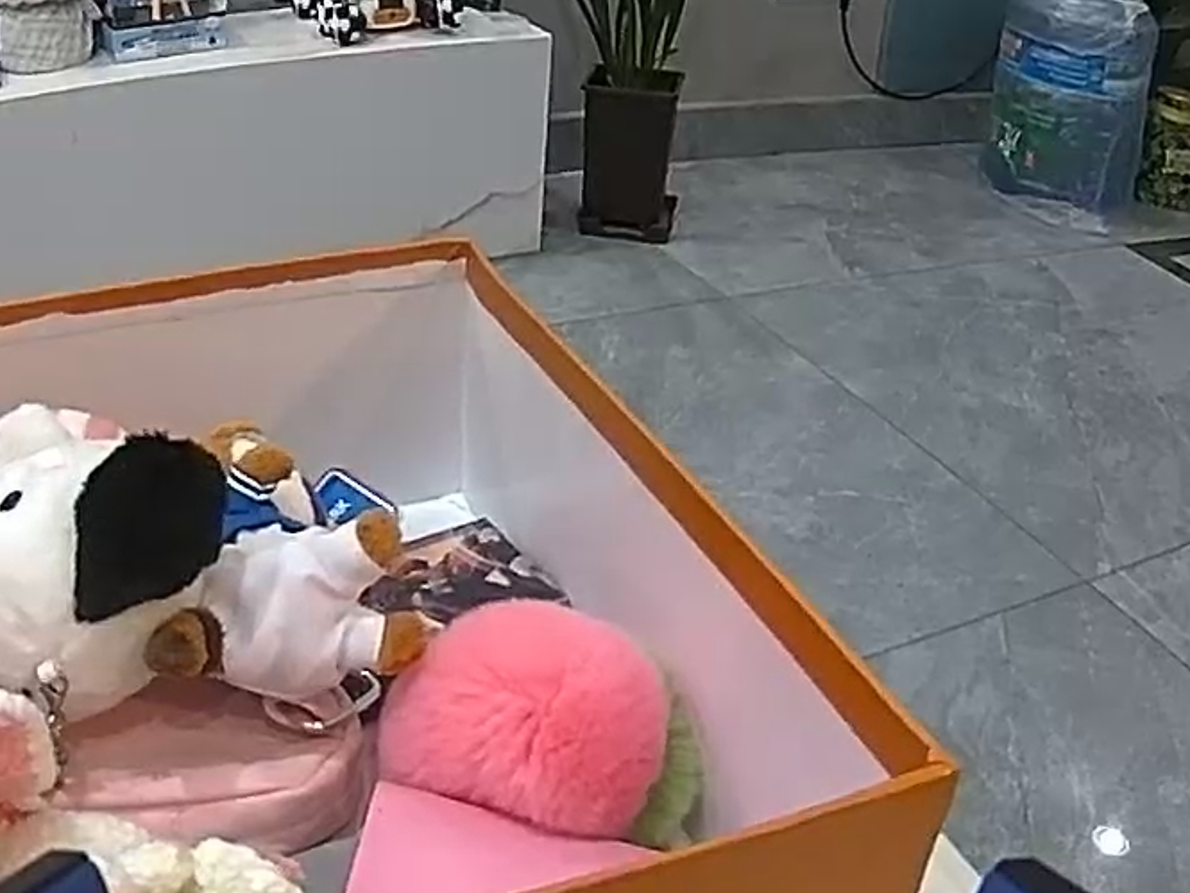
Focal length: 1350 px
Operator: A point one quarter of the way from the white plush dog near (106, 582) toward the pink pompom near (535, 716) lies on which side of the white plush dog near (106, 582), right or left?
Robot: Right
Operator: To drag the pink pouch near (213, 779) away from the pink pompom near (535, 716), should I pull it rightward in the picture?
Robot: No
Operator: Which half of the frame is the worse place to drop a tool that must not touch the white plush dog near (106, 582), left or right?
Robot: Left
